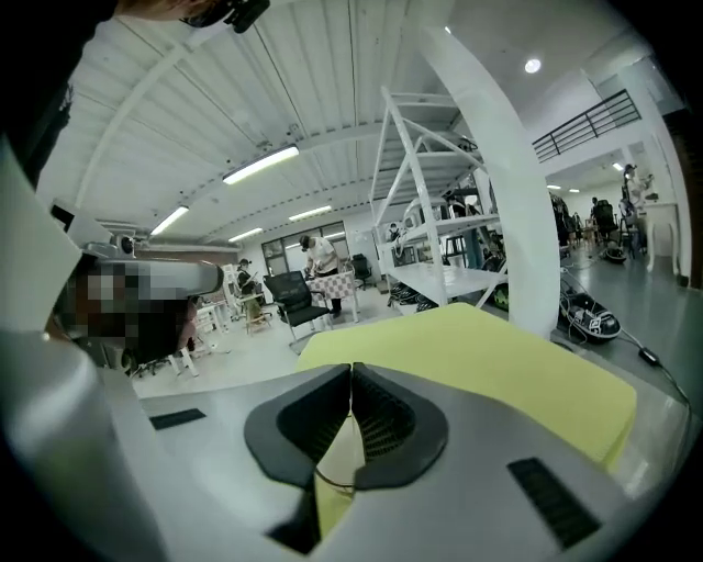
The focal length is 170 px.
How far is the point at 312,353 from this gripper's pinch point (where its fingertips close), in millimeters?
448

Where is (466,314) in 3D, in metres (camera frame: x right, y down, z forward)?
(0.378, 0.110, 0.487)

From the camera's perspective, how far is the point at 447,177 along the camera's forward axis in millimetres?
1078

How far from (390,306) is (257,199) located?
3.595 meters

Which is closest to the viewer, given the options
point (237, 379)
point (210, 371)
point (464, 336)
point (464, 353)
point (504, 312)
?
point (464, 353)

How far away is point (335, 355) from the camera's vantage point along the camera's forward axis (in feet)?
1.541

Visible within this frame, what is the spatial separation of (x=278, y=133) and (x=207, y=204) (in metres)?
2.275

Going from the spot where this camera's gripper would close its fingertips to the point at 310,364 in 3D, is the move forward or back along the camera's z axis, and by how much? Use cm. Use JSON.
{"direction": "forward", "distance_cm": 33.9}

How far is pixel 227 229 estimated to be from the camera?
3.969m

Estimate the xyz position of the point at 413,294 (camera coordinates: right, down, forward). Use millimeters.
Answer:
(780, 169, 2057)

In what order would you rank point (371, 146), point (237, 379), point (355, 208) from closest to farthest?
point (237, 379), point (371, 146), point (355, 208)

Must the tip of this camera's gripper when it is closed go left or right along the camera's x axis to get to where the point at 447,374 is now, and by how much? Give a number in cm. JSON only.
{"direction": "right", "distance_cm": 20.2}

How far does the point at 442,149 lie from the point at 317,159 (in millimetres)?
2386

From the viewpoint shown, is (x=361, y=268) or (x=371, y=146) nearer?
(x=371, y=146)

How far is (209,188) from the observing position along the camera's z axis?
81.33 inches

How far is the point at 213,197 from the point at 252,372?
3227 mm

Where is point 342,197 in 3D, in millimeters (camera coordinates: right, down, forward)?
(-282, -2252, 4135)

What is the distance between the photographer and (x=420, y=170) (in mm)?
739

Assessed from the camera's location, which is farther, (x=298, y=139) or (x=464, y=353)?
(x=298, y=139)

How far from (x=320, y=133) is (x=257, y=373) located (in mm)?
3202

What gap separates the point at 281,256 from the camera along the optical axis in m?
4.374

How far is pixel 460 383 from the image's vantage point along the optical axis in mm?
256

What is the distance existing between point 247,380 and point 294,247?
3.542 metres

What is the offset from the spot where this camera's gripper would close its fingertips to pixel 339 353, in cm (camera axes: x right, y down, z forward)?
(-3.1, 16.3, 36.4)

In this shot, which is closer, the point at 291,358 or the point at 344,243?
the point at 291,358

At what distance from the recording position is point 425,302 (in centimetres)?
154.9

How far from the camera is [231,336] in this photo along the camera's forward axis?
2.960m
